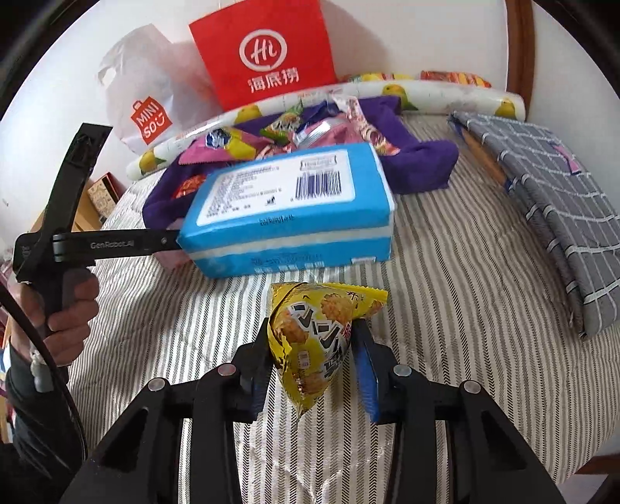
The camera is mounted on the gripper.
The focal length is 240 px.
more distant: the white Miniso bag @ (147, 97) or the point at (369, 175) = white Miniso bag @ (147, 97)
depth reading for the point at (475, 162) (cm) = 23
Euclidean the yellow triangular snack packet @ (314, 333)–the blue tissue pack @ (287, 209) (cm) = 8
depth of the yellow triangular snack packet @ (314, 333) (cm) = 10
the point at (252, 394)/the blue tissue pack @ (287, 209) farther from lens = blue tissue pack @ (287, 209)
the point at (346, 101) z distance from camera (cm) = 25
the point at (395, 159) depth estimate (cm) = 19
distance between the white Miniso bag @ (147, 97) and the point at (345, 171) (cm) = 45
